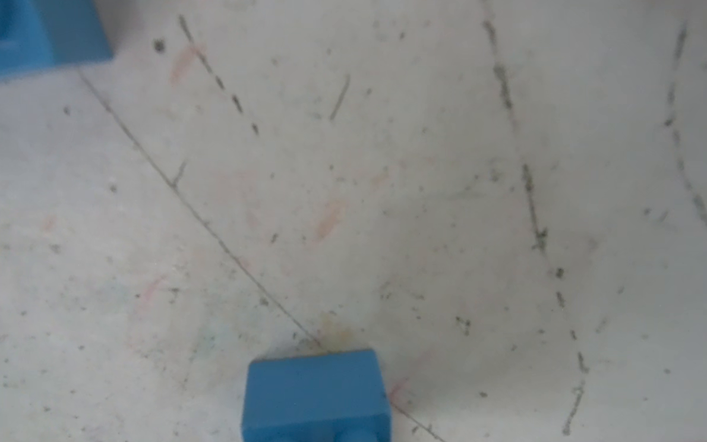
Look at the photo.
[request] what depth is the counter seen at (555,161) at
Answer in centimeters. No need to be exact. Use a full sentence.
[reply] The range from the camera to the counter seen at (555,161) is 9cm.
[request] From the camera, how far is the long light blue brick seen at (315,396) in centimeters? No need to be exact. Use a full sentence.
[reply] Seen from the camera, the long light blue brick seen at (315,396) lies at a depth of 8cm.
[request] What is the true 3D distance from the long light blue brick seen at (315,396) to the surface at (393,62) in centimeters? No need to be exact. Use a full sentence.
[reply] distance from the long light blue brick seen at (315,396) to the surface at (393,62) is roughly 6cm
[request] the depth at the surface at (208,241) in centimeters? No need to be exact. Use a full sentence.
[reply] From where the picture was taken, the surface at (208,241) is about 8cm away.
